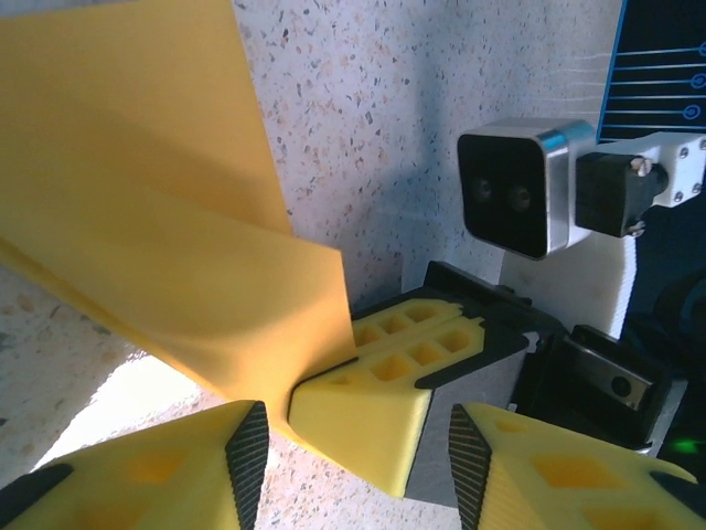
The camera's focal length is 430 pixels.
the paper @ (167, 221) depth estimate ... 0.092 m
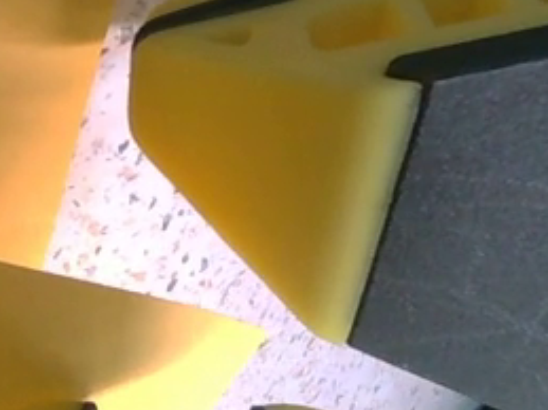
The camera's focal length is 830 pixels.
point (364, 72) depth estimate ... 0.082 m
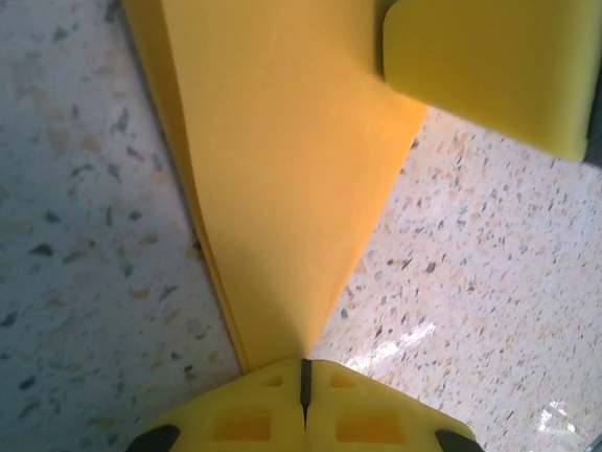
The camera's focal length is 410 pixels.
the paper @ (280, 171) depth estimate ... 0.074 m
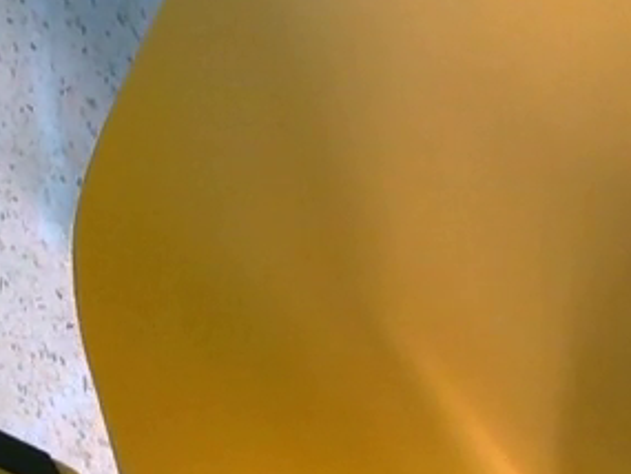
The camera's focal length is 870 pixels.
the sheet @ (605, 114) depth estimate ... 0.083 m
